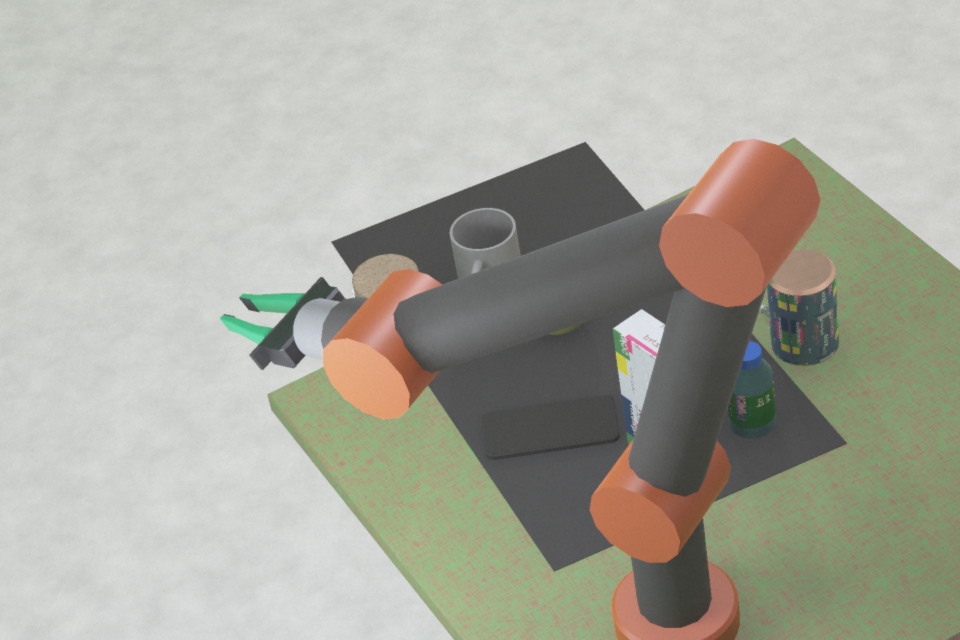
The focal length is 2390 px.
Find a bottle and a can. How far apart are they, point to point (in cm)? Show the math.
Bottle: pixel (753, 397), depth ≈ 248.2 cm
Can: pixel (804, 309), depth ≈ 253.5 cm
Gap across the image ≈ 10.9 cm
Depth gap = 253.5 − 248.2 = 5.3 cm
Total distance = √(gap across the image² + depth gap²) = √(10.9² + 5.3²) = 12.1 cm
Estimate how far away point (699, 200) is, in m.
1.90
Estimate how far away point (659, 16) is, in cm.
440.2
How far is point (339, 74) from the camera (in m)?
4.40
